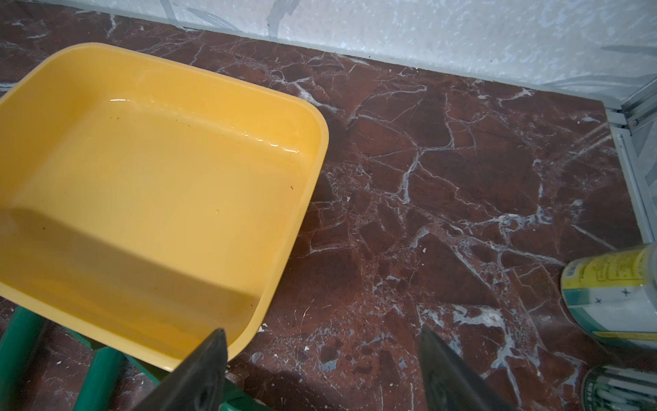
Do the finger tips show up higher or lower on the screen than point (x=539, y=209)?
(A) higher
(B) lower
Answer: B
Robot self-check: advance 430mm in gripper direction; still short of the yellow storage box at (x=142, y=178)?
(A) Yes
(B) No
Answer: B
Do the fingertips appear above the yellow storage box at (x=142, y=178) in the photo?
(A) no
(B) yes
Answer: A
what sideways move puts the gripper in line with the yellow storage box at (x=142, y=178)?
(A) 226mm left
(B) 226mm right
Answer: A
